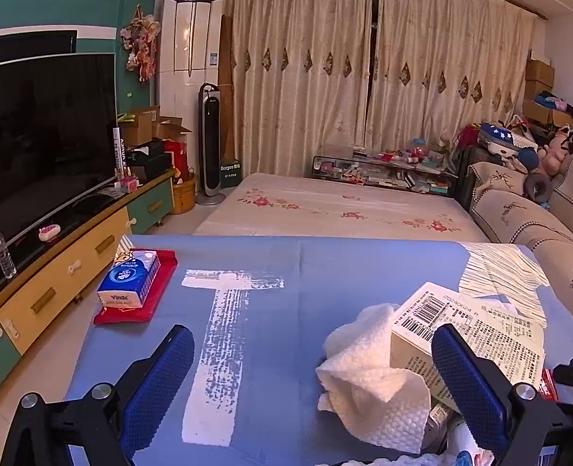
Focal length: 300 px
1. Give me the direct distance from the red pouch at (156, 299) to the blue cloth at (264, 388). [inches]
6.1 in
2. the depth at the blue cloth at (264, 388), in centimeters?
21.2 cm
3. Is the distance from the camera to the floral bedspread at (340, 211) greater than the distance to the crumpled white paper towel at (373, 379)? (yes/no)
Yes
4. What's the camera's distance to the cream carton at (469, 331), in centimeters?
16.0 cm
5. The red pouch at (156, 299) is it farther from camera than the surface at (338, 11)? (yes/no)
No
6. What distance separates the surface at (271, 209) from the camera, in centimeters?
184.0 cm
